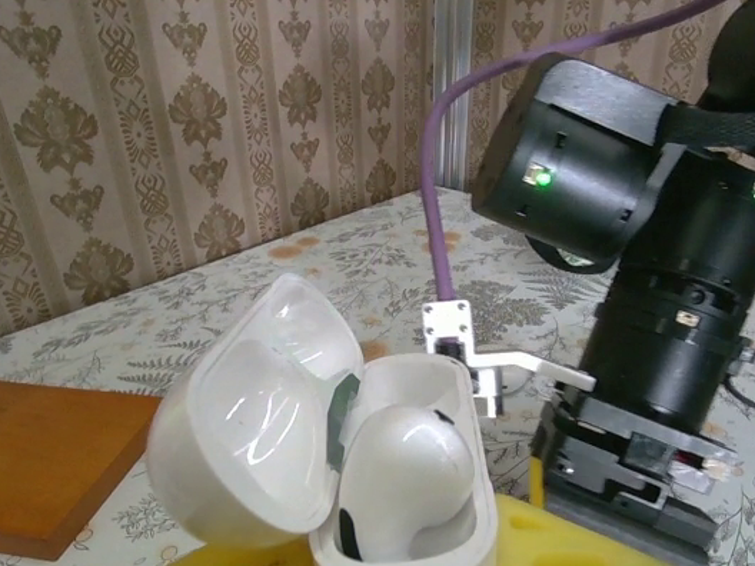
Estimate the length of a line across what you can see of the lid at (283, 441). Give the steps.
Actual size: about 2.1 cm
Opposite edges: (201, 359), (335, 493)
Apparent size = sqrt((335 - 201)^2 + (493 - 359)^2) = 190 px
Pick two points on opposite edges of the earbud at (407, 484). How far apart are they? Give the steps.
Actual size: about 1.5 cm
Opposite edges: (341, 484), (472, 484)
Apparent size = 472 - 341 = 131 px
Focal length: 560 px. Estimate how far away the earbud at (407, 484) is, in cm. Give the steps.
Depth = focal length * actual size / apparent size = 560 * 1.5 / 131 = 6.4 cm
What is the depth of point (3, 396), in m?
0.38
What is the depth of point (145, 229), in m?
0.58
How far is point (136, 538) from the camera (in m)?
0.30
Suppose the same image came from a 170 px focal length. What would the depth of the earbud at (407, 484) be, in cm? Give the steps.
Depth = focal length * actual size / apparent size = 170 * 1.5 / 131 = 1.9 cm
